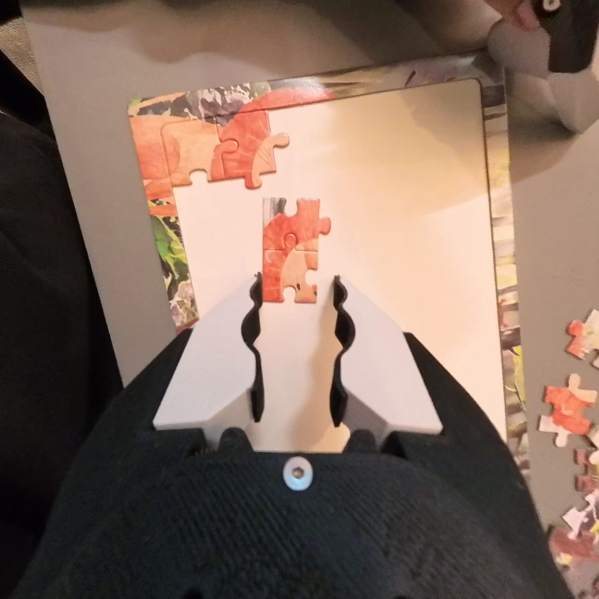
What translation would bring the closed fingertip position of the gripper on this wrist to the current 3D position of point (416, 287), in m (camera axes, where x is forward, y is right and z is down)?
(0.007, 0.074, 0.007)

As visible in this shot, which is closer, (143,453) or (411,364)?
(143,453)

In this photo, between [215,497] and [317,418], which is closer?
[215,497]

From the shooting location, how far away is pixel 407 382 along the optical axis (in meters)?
0.073

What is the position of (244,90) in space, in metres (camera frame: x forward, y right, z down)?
(0.146, -0.032, -0.121)

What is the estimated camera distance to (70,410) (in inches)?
5.42

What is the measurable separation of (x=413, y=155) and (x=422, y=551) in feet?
0.576

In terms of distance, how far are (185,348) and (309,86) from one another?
159mm

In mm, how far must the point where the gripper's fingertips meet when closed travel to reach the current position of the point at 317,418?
95

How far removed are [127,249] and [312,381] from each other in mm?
141

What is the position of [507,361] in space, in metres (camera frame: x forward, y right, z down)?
(0.164, 0.136, 0.040)

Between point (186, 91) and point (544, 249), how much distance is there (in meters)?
0.237

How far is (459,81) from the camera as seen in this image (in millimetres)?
147

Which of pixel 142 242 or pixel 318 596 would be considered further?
pixel 142 242

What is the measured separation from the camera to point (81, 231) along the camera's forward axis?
0.513 ft

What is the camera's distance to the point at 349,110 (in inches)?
5.83

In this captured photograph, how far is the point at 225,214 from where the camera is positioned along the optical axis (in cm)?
15.4

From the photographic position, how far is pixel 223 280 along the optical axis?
156 mm

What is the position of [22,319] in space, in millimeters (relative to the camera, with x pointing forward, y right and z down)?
(125, -137, 10)

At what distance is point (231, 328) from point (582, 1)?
166 millimetres

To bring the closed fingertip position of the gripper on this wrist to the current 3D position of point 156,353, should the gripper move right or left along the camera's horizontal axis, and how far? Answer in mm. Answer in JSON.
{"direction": "left", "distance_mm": 91}

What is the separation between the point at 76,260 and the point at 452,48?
0.253m

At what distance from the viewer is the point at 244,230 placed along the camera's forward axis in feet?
0.506

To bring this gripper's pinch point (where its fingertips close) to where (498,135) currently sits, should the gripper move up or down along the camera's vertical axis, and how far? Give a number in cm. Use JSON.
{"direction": "up", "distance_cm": 8.4}

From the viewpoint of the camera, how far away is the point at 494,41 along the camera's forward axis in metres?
0.135

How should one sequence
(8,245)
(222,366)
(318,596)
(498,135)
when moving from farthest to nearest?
(498,135)
(8,245)
(222,366)
(318,596)

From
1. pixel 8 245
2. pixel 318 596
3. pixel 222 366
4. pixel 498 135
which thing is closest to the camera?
pixel 318 596
